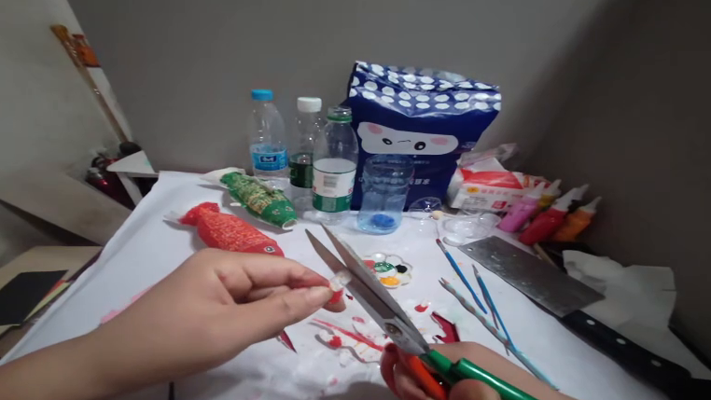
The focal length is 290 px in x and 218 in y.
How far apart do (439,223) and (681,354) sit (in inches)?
13.06

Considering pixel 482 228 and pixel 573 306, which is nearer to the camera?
pixel 573 306

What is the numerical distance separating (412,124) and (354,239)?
0.763ft

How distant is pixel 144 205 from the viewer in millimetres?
519

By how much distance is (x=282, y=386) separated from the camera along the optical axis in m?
0.227

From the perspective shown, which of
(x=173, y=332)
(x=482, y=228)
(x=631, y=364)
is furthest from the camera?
(x=482, y=228)

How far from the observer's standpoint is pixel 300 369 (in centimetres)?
24.4

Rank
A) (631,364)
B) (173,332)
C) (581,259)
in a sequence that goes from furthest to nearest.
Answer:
1. (581,259)
2. (631,364)
3. (173,332)

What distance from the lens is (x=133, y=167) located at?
5.201 feet

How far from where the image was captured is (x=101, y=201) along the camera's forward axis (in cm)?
164.5

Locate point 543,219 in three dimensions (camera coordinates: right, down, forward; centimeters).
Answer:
(28.4, 4.4, 46.6)

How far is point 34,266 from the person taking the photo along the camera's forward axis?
124.5 centimetres

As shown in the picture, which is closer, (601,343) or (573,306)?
(601,343)

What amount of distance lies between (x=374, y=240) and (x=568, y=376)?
29.5 cm

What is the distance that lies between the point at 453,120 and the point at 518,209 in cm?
22.2

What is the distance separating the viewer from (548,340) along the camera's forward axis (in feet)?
1.007

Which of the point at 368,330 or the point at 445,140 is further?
the point at 445,140

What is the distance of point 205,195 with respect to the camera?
54.5 cm

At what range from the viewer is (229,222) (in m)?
0.371

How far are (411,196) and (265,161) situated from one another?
27.5 centimetres

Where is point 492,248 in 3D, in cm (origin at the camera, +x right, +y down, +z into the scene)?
(21.1, 10.3, 46.3)

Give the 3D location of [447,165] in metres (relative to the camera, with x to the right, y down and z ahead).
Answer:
(0.153, -0.074, 0.524)

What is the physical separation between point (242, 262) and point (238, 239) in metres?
0.217
